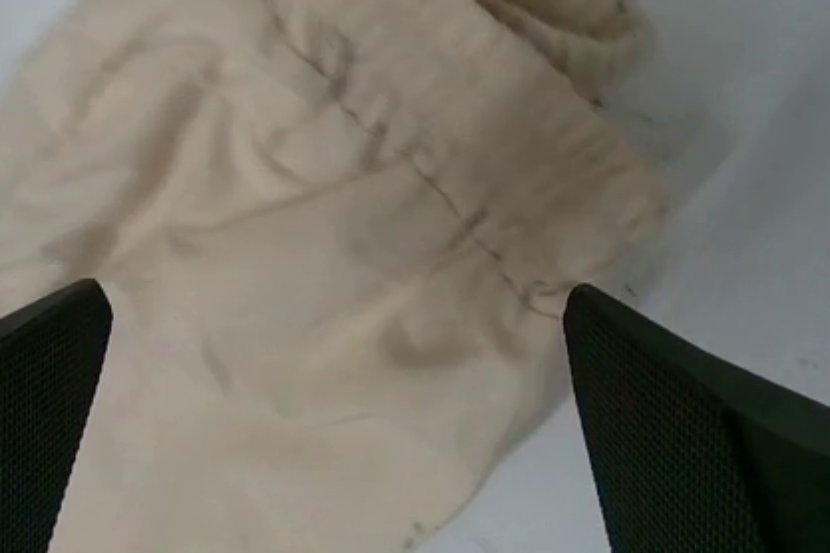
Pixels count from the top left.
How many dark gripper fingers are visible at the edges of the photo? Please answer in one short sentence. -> Two dark gripper fingers are visible.
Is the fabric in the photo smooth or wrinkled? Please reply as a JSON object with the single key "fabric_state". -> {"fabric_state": "wrinkled"}
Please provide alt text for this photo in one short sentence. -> A creased beige cloth with a dark line of stitching lies on a pale surface between two dark, textured gripper fingers.
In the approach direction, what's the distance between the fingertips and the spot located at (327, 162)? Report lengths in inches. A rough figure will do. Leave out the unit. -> 3
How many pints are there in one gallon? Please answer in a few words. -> Eight pints.
